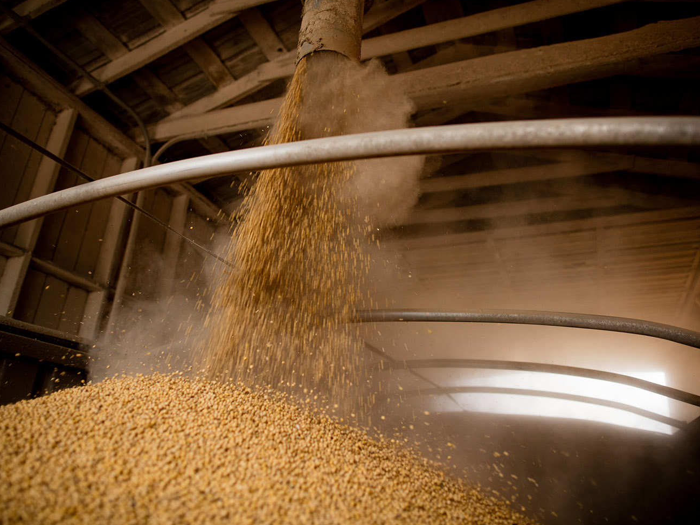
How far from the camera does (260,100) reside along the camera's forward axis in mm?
3702

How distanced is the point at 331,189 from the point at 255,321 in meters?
0.61

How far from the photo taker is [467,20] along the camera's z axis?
8.19ft

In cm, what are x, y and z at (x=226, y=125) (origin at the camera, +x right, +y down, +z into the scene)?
(-97, -107, 325)

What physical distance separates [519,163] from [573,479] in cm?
290

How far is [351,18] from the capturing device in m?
1.58

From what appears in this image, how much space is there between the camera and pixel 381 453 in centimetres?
127

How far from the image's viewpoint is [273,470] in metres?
0.96

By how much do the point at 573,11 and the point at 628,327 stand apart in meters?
1.79

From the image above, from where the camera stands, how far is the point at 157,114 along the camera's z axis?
3569 millimetres

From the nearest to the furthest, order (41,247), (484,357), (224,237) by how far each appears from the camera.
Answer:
(41,247)
(224,237)
(484,357)

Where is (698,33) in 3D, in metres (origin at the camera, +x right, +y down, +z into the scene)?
(1.77, -1.16, 2.11)

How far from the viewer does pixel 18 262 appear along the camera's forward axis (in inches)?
101

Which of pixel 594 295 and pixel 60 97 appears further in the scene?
pixel 594 295

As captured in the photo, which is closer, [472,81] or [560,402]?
[472,81]

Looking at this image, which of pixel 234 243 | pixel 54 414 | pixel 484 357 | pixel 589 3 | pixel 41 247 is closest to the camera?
pixel 54 414

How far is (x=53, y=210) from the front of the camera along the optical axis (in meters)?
1.01

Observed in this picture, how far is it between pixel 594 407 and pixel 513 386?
1078 mm

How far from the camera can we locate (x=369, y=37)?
9.95ft

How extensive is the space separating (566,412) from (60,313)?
5748 millimetres

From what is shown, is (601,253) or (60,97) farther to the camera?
(601,253)

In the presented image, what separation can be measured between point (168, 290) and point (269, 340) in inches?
96.5

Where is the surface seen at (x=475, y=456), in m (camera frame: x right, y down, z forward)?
(0.55, 0.84, 1.80)
